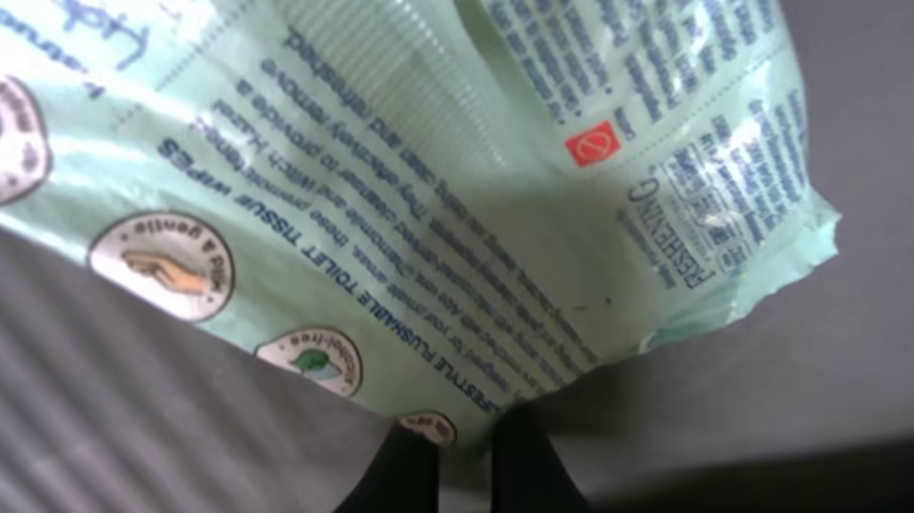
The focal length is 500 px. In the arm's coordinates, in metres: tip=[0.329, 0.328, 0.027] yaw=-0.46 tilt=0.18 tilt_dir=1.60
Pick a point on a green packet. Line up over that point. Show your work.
Green packet: pixel (559, 149)
Going straight down, the gripper lands at: (456, 405)
Error right in the image: about 0.017 m
Error up in the image: about 0.052 m
Image right, in the arm's axes = (cos(yaw), sin(yaw)) = (cos(-0.46), sin(-0.46)) = (0.896, -0.444)
Image up, in the arm's axes = (-sin(yaw), cos(yaw)) = (0.444, 0.896)
Move = error right * image right + error up * image up = 0.017 * (0.896, -0.444) + 0.052 * (0.444, 0.896) = (0.038, 0.039) m
Goal = tip + move = (0.329, 0.328) + (0.038, 0.039) = (0.367, 0.367) m
Length of the move = sqrt(0.038^2 + 0.039^2) = 0.054 m
Already lined up (within 0.02 m)? 0.054 >= 0.02, so no
